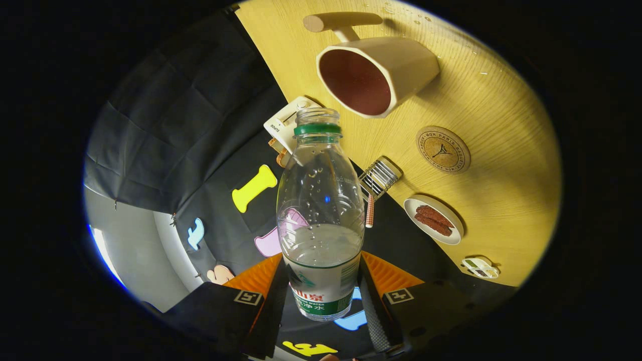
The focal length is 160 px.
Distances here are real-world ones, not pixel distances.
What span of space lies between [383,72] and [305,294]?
18.6 centimetres

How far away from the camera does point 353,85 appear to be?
0.460 ft

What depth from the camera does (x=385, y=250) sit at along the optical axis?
553 millimetres

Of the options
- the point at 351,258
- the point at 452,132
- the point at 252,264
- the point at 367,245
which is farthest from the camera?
the point at 252,264

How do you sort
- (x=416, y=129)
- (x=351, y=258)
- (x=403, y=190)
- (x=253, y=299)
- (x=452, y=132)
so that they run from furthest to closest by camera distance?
(x=403, y=190) > (x=416, y=129) > (x=452, y=132) > (x=351, y=258) > (x=253, y=299)

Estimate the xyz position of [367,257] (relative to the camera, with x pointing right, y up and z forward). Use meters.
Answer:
(0.035, -0.067, 0.122)

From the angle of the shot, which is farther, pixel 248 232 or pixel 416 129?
pixel 248 232

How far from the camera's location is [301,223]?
0.093 m

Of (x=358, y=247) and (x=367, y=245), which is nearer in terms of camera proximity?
(x=358, y=247)

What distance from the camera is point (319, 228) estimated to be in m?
0.092

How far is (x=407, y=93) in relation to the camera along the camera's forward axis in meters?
0.096

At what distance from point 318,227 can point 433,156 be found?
253mm

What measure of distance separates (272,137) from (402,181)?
77.7 cm

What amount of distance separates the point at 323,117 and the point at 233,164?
1023 mm

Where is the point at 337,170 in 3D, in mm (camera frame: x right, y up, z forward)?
(7, 11, 96)

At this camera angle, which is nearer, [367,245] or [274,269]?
[274,269]

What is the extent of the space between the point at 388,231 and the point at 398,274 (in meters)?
0.530

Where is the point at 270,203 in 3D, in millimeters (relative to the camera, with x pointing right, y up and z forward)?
(-264, -93, 759)

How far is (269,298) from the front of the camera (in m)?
0.070

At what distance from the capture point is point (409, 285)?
0.076m

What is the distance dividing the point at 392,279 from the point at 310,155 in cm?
10.7

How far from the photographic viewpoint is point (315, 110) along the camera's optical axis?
9.2 centimetres

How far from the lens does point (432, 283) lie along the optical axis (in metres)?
0.065
